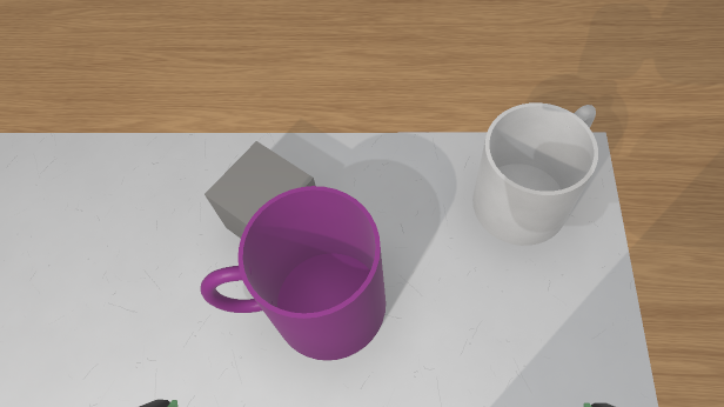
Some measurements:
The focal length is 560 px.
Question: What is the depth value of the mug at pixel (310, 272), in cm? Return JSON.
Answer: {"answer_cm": 44.9}

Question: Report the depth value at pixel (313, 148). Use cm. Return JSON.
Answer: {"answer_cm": 51.0}

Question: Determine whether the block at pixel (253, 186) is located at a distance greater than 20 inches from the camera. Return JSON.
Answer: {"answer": false}

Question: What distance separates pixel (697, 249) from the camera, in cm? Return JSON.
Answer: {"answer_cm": 44.0}

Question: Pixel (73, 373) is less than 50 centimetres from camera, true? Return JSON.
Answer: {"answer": true}

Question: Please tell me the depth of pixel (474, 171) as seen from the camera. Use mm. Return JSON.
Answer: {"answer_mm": 487}

